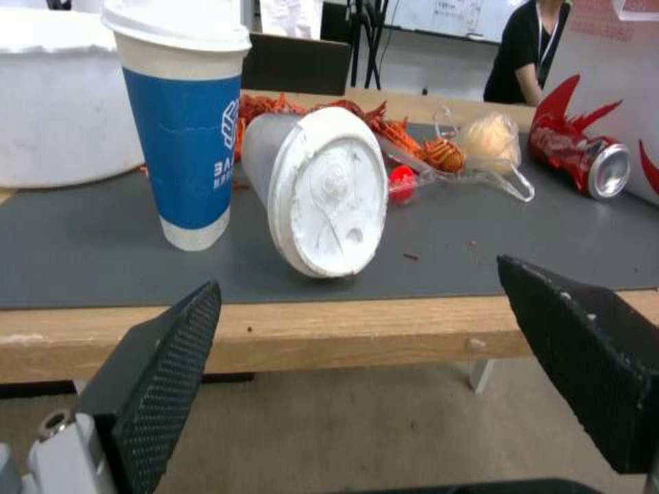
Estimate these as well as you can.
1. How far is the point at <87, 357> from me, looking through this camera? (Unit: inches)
7.3 inches
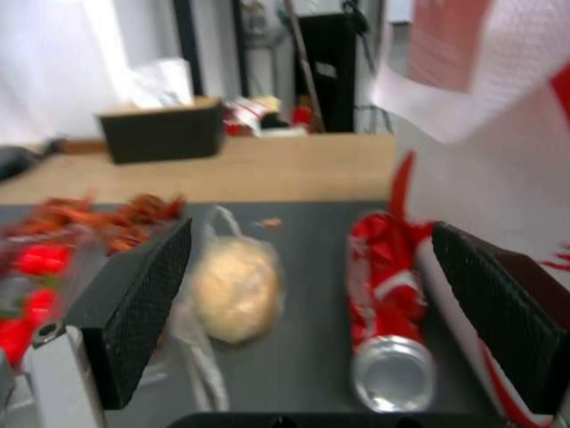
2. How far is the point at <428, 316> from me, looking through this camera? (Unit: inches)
9.8 inches
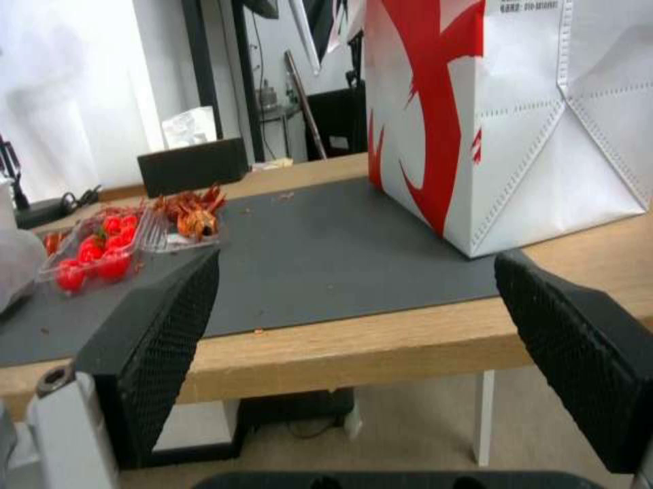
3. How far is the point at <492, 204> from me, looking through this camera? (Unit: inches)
11.0 inches
